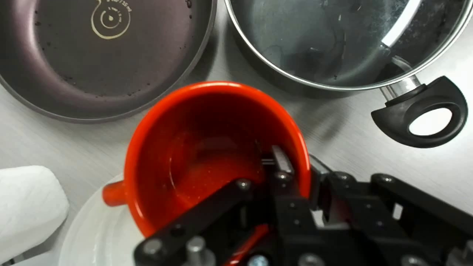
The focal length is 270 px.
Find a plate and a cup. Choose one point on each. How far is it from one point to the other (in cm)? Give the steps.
Plate: pixel (104, 235), depth: about 36.3 cm
Cup: pixel (215, 124), depth: about 20.3 cm
Difference across the image: about 21.6 cm
Depth difference = 36.3 - 20.3 = 16.0 cm
Total distance = sqrt(difference across the image^2 + depth difference^2) = sqrt(21.6^2 + 16.0^2) = 26.9 cm
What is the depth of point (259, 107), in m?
0.152
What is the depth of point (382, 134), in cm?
36.3
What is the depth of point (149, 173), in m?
0.162
